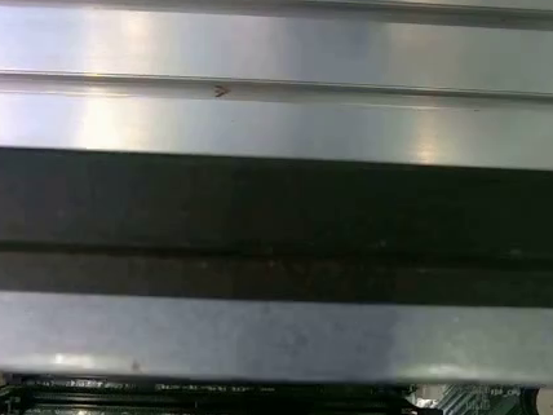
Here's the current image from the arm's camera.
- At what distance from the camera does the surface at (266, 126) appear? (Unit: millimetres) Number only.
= 230
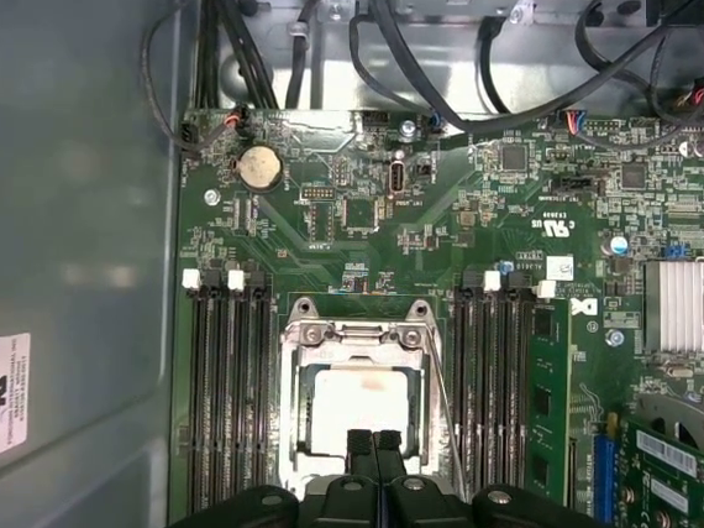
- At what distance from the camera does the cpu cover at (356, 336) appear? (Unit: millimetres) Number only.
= 229
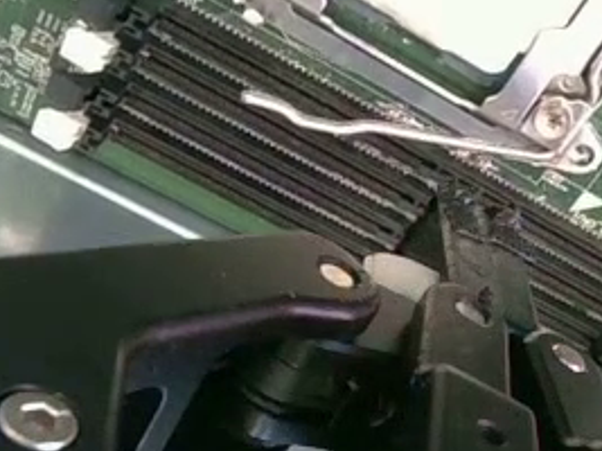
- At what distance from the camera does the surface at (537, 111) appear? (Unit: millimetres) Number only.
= 194
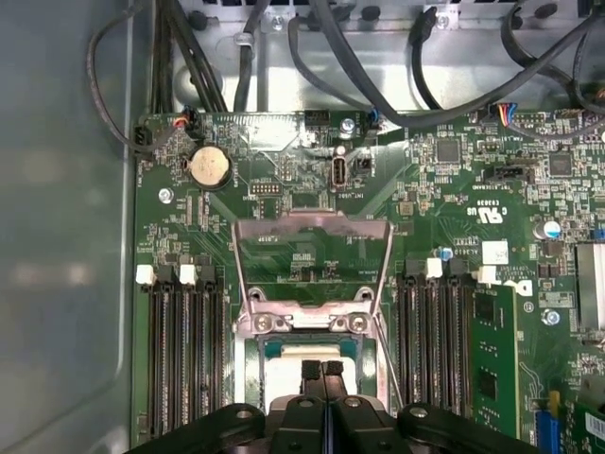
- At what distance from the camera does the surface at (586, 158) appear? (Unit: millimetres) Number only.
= 192
